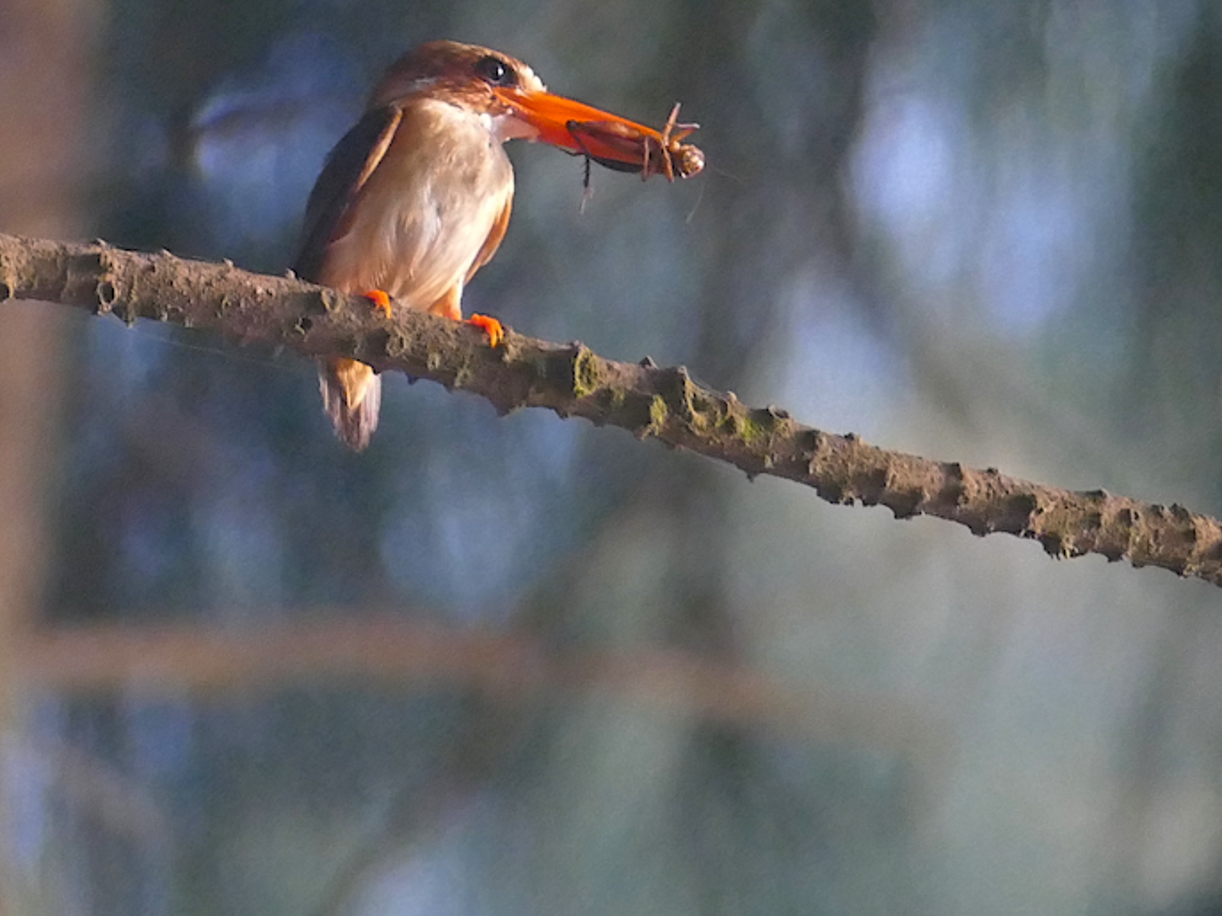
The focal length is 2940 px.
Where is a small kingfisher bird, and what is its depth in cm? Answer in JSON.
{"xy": [447, 191], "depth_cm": 70.9}
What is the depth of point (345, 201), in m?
0.713
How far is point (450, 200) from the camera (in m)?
0.710
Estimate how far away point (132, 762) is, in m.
1.031
